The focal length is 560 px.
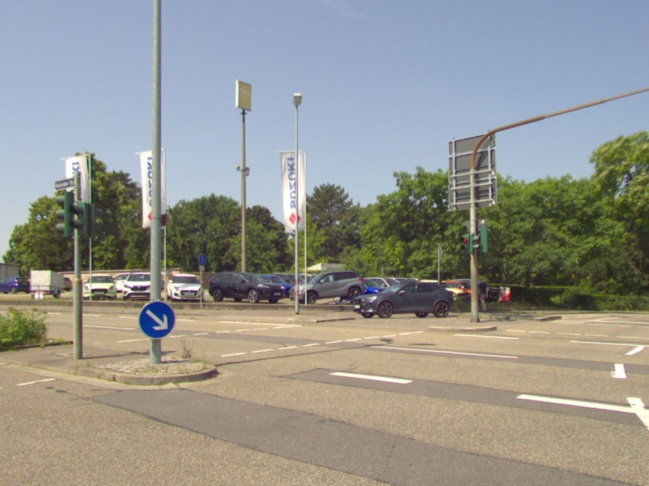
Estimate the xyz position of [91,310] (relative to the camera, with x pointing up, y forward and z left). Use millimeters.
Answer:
(-3343, 28313, 12003)

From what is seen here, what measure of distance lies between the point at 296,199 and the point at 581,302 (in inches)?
1114

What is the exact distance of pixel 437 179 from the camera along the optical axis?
31345 millimetres

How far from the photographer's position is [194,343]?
13199 millimetres

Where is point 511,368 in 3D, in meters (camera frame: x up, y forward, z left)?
(-1.98, 9.16, -3.03)

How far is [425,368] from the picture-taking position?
914 centimetres

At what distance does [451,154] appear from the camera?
19.9 metres

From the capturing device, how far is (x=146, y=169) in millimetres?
28921

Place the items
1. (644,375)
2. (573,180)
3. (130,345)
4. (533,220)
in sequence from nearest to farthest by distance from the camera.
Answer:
(644,375)
(130,345)
(533,220)
(573,180)

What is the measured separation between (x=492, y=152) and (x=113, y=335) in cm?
1321

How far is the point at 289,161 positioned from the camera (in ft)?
95.7

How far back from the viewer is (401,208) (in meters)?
31.4

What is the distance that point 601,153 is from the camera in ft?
184

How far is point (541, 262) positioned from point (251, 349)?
88.0 ft

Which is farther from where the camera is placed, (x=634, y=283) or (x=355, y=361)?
(x=634, y=283)

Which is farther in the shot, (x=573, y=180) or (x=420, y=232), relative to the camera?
(x=573, y=180)

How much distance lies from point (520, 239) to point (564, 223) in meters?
5.44

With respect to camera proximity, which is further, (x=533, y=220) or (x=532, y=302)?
(x=532, y=302)

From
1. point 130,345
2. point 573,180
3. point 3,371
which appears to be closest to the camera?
point 3,371

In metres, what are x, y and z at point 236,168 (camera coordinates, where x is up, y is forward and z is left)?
(4.60, 36.03, 5.66)

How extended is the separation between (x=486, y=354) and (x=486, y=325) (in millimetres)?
6976

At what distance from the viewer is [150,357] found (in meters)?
10.6

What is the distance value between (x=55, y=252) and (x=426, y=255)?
51482 millimetres
